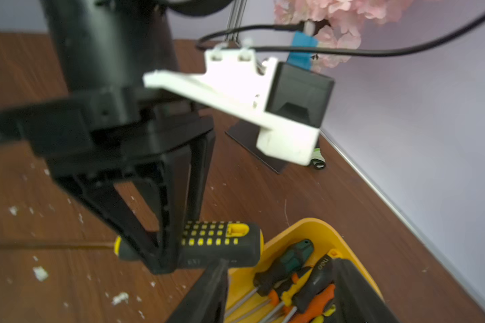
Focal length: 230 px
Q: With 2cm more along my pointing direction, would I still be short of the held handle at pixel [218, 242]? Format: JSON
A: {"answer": true}
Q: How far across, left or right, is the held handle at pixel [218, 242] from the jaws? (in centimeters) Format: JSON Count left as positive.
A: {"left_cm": 3.5}
